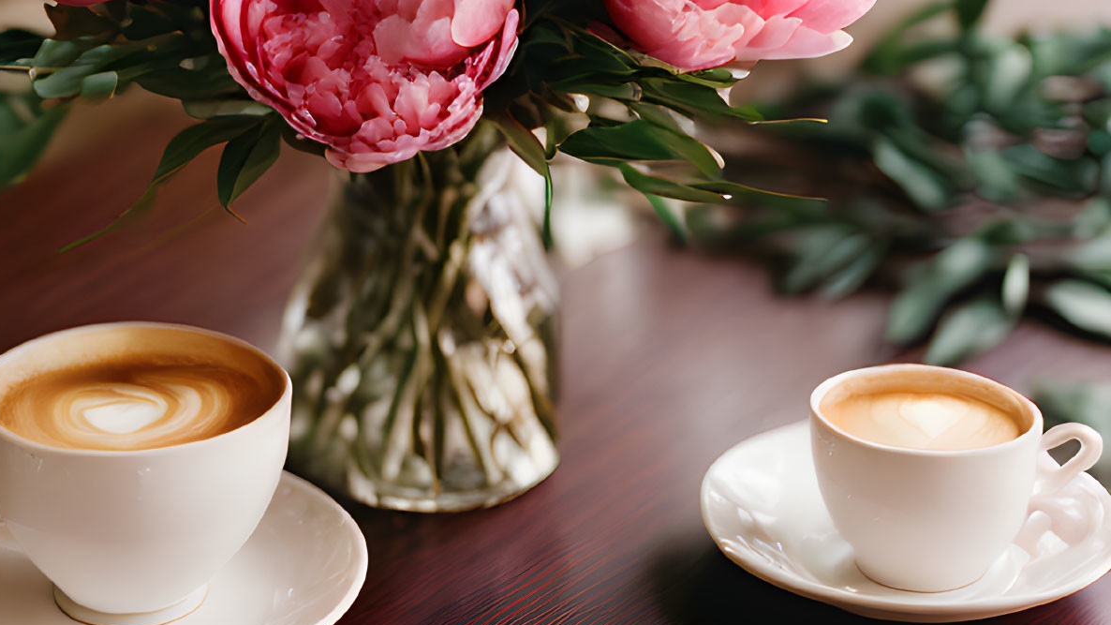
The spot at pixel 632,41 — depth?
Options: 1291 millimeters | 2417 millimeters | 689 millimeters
689 millimeters

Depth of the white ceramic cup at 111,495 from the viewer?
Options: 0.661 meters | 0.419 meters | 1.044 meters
0.661 meters

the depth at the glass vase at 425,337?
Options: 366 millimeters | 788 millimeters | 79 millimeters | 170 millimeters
788 millimeters

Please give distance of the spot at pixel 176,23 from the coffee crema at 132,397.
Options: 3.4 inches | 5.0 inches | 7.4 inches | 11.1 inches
5.0 inches

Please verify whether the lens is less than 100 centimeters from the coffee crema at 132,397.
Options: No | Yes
Yes

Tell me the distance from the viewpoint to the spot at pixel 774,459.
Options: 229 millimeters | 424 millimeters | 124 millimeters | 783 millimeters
783 millimeters

